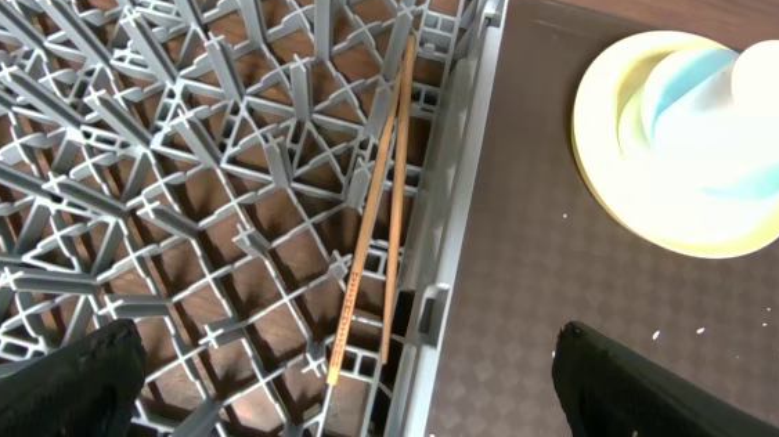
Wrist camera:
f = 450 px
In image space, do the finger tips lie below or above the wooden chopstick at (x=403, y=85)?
below
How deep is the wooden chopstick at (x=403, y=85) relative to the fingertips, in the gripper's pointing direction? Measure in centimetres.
26.0 centimetres
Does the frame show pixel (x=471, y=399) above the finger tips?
no
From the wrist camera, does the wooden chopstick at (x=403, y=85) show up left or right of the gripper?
right
